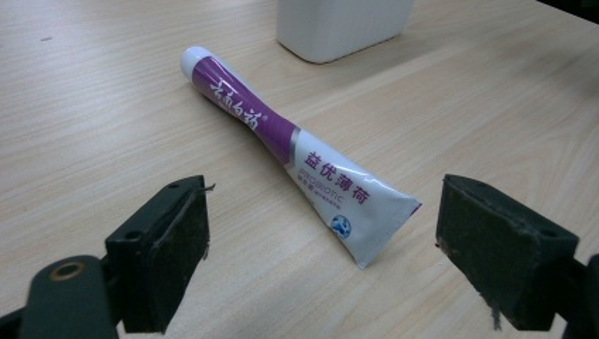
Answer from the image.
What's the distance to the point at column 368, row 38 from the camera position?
297 mm.

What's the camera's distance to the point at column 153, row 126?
211 mm.

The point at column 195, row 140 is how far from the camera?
207 mm.

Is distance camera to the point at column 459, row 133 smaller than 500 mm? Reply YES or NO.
YES.

